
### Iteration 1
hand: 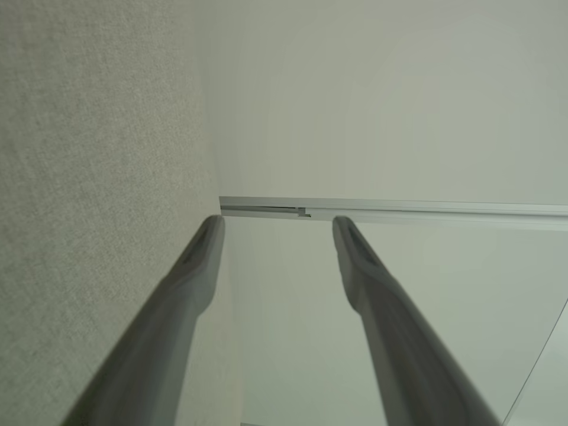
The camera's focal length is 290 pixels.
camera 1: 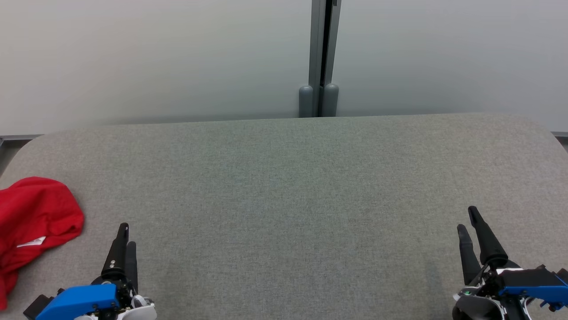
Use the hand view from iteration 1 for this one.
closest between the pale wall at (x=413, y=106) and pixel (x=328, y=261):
the pale wall at (x=413, y=106)
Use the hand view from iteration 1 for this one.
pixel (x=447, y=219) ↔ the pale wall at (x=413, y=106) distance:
30.6 cm

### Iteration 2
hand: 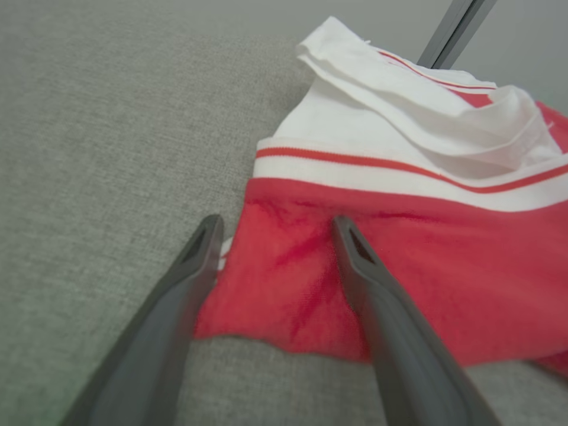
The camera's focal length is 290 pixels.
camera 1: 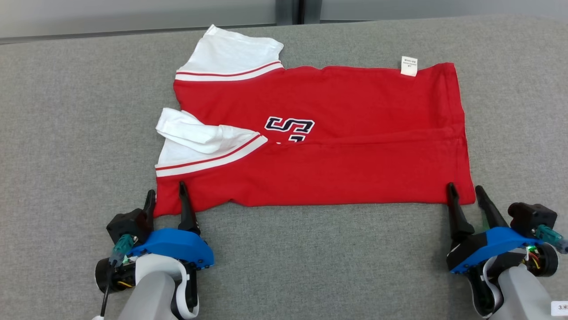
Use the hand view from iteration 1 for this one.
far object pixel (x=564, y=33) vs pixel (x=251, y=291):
pixel (x=251, y=291)
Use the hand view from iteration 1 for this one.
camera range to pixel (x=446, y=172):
67.6 cm
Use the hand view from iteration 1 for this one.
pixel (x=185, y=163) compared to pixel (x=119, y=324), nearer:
pixel (x=119, y=324)
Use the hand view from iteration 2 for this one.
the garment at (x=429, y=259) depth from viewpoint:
10.3 cm
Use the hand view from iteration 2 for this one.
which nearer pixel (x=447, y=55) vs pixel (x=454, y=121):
pixel (x=454, y=121)
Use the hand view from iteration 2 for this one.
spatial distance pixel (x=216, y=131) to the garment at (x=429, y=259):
10.2 cm
